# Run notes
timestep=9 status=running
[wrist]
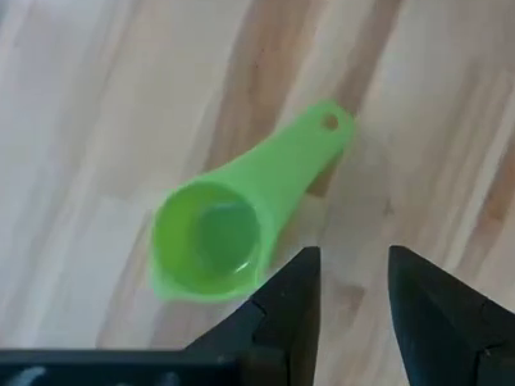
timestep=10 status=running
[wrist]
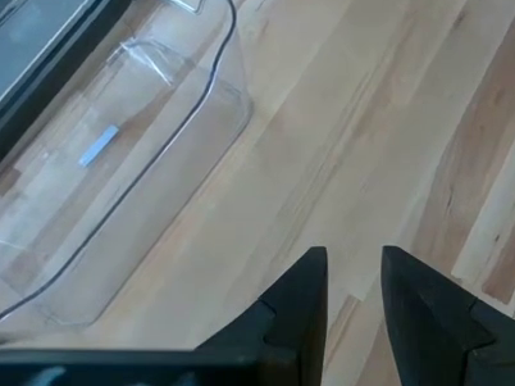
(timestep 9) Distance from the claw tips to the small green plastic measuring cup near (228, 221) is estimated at 15.5 cm.
